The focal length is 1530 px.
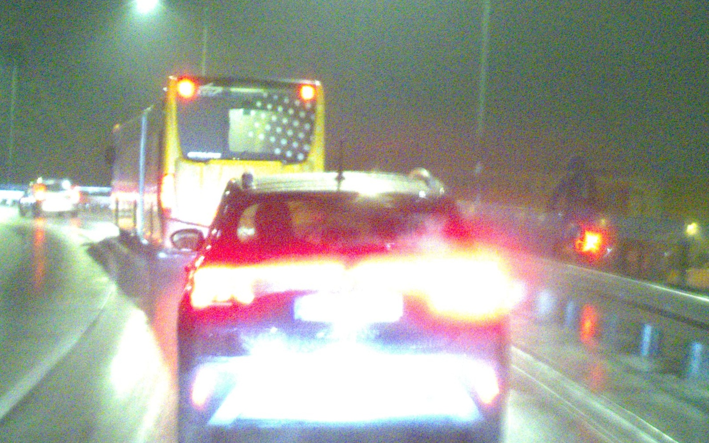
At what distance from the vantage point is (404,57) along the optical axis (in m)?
7.16

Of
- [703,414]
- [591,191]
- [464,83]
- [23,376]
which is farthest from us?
[591,191]

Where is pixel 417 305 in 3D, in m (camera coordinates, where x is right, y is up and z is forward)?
(0.29, -0.38, 7.10)

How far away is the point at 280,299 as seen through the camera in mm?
7035

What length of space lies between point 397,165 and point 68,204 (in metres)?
50.6

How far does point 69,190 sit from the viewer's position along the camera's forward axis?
56768 mm

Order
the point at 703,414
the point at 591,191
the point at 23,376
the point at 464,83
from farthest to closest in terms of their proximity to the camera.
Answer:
1. the point at 591,191
2. the point at 23,376
3. the point at 703,414
4. the point at 464,83

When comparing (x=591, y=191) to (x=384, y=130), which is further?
(x=591, y=191)

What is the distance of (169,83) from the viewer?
2293 centimetres

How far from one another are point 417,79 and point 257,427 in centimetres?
174

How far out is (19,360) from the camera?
12595 millimetres

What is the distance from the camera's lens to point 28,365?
40.5 feet

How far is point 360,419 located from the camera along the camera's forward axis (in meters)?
7.01

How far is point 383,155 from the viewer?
7132 millimetres

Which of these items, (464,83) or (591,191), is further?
(591,191)

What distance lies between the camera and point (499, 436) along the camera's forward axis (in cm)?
708

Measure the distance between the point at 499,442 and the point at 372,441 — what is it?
59cm

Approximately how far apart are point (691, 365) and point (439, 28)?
493cm

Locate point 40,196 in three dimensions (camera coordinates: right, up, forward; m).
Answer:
(-11.67, 0.92, 56.93)

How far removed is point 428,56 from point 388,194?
68 centimetres

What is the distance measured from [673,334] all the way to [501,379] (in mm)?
5413

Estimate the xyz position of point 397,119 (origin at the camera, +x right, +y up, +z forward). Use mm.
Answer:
(198, 470, 7083)
